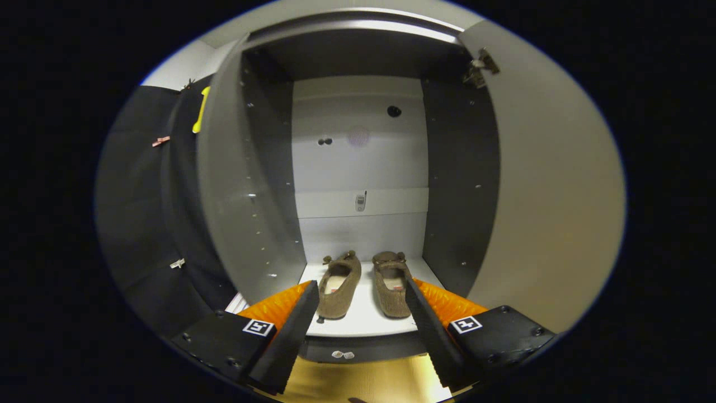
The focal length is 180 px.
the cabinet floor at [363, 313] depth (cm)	30.2
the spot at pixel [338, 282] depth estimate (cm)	38.3
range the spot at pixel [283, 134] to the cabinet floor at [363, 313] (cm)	46.6
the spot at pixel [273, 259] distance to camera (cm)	29.7
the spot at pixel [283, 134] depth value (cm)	35.6
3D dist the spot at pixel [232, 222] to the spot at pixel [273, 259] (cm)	13.6
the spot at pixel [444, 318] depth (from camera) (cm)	8.0
